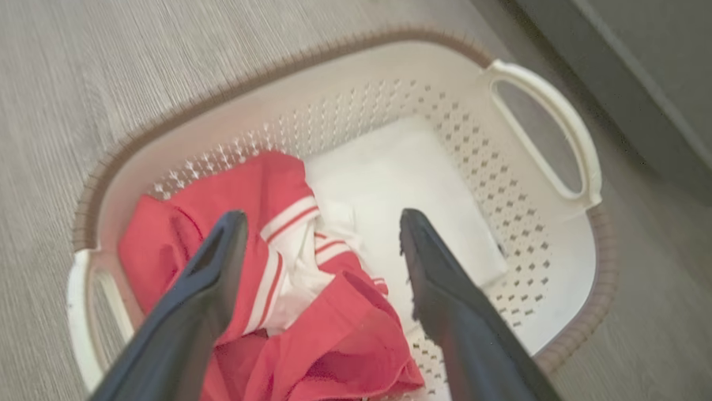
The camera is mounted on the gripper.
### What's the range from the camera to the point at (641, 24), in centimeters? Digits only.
30.9

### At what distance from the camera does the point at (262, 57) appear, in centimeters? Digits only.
41.9

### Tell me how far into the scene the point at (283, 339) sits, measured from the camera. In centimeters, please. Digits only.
24.8

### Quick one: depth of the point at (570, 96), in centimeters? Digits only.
46.2

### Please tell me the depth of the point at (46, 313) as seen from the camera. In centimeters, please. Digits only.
32.5

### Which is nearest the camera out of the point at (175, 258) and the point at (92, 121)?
point at (175, 258)

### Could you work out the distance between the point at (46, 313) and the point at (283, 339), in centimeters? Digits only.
24.0

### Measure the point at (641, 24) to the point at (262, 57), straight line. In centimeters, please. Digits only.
35.4

